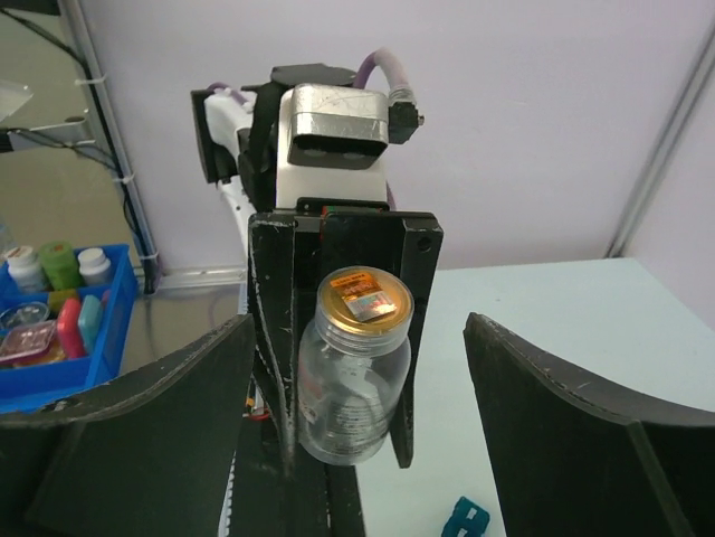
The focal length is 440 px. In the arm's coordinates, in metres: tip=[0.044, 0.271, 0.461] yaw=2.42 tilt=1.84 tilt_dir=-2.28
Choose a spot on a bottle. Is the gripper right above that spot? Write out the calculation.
Bottle: at (353, 355)
Where the gripper would land: (355, 431)
Error right in the picture ≈ -0.001 m
Error up in the picture ≈ 0.011 m
Picture right, in the arm's axes = (cos(yaw), sin(yaw)) = (cos(2.42), sin(2.42)) = (-0.751, 0.661)
Picture up, in the arm's axes = (-sin(yaw), cos(yaw)) = (-0.661, -0.751)
Move = error right · picture right + error up · picture up = -0.001 · (-0.751, 0.661) + 0.011 · (-0.661, -0.751) = (-0.007, -0.009) m
Target = tip + move = (0.044, 0.271) + (-0.007, -0.009) = (0.037, 0.262) m
Length of the move = √((-0.007)² + (-0.009)²) = 0.011 m
Lined up (within 0.02 m)? 0.011 < 0.02, so yes
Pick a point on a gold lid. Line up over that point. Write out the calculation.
Gold lid: at (339, 313)
Where the gripper would land: (355, 431)
Error right in the picture ≈ -0.007 m
Error up in the picture ≈ 0.019 m
Picture right, in the arm's axes = (cos(yaw), sin(yaw)) = (cos(2.42), sin(2.42)) = (-0.751, 0.661)
Picture up, in the arm's axes = (-sin(yaw), cos(yaw)) = (-0.661, -0.751)
Move = error right · picture right + error up · picture up = -0.007 · (-0.751, 0.661) + 0.019 · (-0.661, -0.751) = (-0.007, -0.019) m
Target = tip + move = (0.044, 0.271) + (-0.007, -0.019) = (0.037, 0.252) m
Length of the move = √((-0.007)² + (-0.019)²) = 0.02025 m
Lined up to begin with (within 0.02 m)? 0.02025 ≥ 0.02, so no
